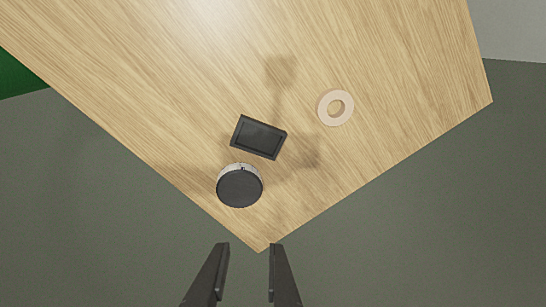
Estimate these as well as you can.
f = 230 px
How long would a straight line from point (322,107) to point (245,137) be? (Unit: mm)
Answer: 140
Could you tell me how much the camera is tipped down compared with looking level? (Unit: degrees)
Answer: 63
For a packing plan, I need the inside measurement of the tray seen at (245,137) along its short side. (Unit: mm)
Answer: 43
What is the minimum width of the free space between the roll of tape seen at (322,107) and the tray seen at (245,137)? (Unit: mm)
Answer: 60
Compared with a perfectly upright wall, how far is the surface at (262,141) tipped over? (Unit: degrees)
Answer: 90
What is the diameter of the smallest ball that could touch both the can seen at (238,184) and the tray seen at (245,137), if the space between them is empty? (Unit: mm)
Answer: 28
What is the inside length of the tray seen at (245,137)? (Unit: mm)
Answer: 73
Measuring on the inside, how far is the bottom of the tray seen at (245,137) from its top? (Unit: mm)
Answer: 11
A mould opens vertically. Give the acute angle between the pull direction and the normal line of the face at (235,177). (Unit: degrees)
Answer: 1
